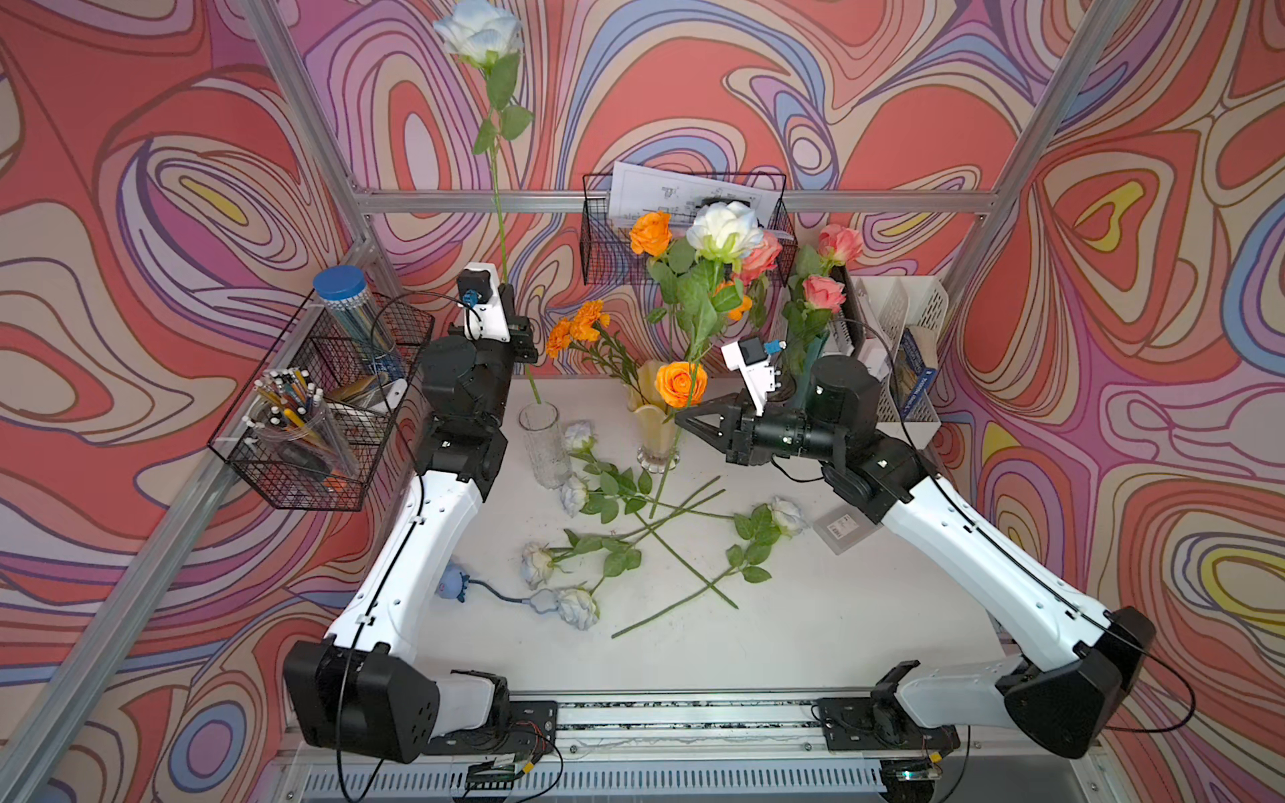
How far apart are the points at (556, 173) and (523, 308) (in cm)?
31.7
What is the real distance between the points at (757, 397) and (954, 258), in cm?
75.3
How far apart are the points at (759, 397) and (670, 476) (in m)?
0.492
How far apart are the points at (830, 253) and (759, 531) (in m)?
0.518
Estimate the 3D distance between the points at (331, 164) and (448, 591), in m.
0.758
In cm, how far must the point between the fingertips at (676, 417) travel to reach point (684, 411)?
1.6
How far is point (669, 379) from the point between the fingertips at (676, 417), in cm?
6.7
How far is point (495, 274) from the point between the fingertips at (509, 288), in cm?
10.3
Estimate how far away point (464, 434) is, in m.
0.567
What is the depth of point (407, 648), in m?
0.423
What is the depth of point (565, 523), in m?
0.973
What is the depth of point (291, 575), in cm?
77.7
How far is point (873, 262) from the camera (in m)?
1.035
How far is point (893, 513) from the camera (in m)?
0.499
